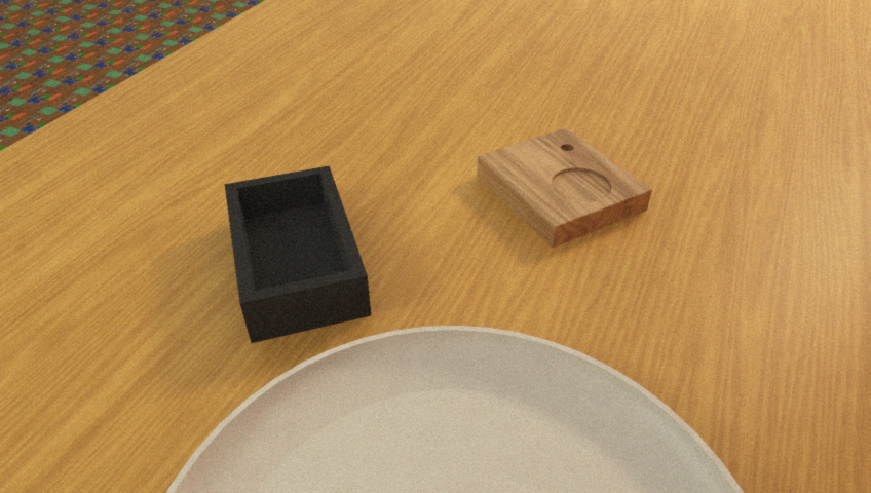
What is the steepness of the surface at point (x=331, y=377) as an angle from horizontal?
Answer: 35 degrees
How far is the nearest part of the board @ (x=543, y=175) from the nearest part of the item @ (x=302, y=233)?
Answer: 111 mm
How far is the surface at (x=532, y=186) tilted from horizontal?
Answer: 0 degrees
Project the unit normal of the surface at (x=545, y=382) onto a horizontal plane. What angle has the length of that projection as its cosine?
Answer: 65 degrees
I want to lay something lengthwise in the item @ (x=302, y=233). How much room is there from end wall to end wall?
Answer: 102 mm
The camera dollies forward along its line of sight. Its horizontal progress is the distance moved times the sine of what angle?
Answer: 49 degrees
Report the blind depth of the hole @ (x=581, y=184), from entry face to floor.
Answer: 3 mm
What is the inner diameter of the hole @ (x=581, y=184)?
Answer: 42 mm
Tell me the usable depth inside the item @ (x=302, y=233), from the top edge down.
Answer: 26 mm
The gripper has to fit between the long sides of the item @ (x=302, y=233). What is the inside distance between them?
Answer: 56 mm
